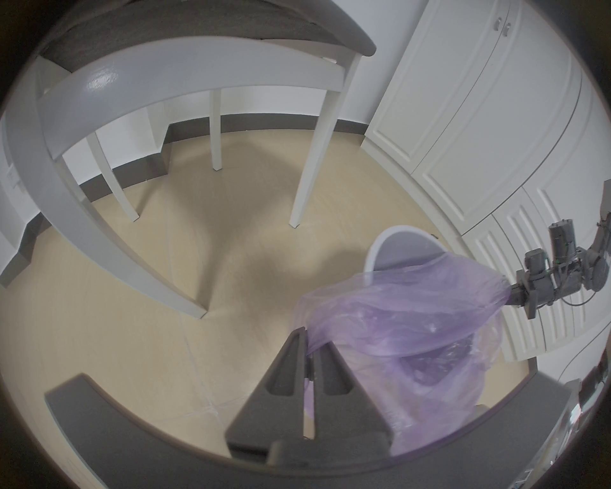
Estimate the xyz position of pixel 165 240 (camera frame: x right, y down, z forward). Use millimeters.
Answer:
(-373, -13, 355)

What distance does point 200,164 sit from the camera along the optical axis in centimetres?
53.0

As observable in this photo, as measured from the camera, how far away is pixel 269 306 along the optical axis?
0.348 meters

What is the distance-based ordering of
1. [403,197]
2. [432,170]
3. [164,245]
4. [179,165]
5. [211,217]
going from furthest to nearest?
[403,197]
[432,170]
[179,165]
[211,217]
[164,245]

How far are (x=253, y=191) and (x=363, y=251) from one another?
40.6 cm

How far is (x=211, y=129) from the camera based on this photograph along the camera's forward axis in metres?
0.404

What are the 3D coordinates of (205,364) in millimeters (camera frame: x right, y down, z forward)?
(-198, 234, 250)

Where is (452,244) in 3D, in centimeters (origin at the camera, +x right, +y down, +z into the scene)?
(73.7, -0.2, 65.8)

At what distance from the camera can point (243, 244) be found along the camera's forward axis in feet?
1.346

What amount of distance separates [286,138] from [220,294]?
2.672 feet

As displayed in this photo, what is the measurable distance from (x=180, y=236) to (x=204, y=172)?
27.7 cm

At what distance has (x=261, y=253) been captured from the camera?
1.346 feet

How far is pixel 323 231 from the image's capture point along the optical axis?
500mm

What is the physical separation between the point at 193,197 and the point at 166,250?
0.631 ft

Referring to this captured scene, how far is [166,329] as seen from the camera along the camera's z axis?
0.258 meters

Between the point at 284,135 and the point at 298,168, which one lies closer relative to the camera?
the point at 298,168

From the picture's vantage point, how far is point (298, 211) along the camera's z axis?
16.75 inches

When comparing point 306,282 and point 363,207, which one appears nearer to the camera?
point 306,282

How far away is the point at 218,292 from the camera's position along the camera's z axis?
334mm

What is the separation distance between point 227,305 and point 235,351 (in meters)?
0.100

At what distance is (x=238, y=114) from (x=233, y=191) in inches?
19.80

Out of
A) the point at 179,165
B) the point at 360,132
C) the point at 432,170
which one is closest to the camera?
the point at 179,165

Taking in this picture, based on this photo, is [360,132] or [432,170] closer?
[432,170]
